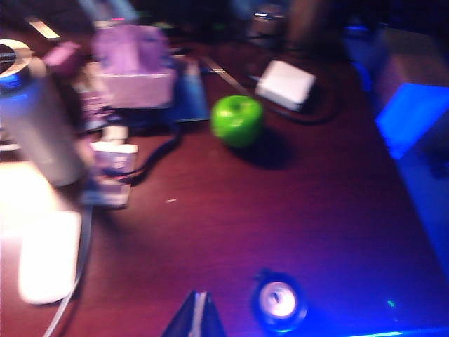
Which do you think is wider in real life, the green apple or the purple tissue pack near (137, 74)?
purple tissue pack
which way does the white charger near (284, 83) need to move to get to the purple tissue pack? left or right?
left
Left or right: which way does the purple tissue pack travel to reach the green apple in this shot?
right
